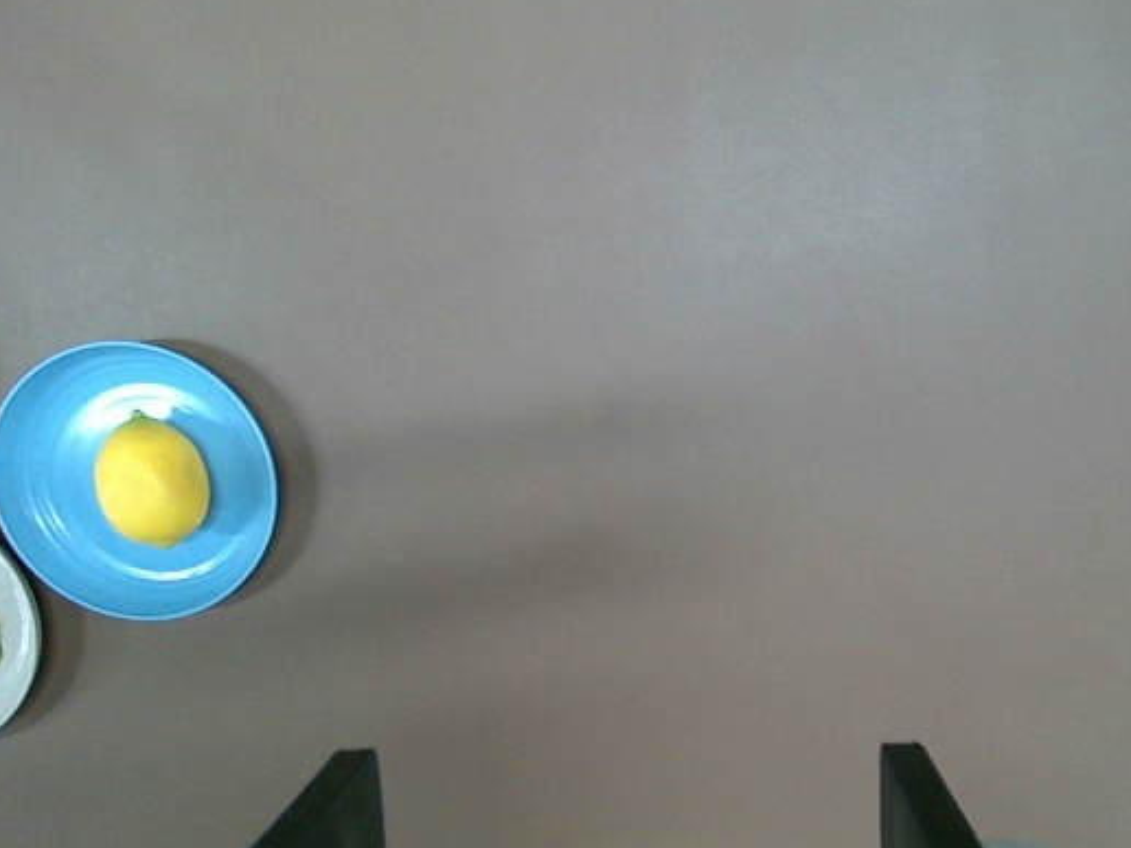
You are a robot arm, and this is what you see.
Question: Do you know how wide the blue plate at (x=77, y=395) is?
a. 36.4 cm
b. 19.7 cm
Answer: b. 19.7 cm

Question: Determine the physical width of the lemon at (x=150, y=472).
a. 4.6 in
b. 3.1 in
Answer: b. 3.1 in

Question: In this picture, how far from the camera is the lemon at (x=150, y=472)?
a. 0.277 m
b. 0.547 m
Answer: b. 0.547 m

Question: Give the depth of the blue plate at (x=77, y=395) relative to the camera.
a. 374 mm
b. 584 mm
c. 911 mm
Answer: b. 584 mm

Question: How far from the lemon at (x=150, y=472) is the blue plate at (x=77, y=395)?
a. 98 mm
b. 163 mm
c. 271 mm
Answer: a. 98 mm

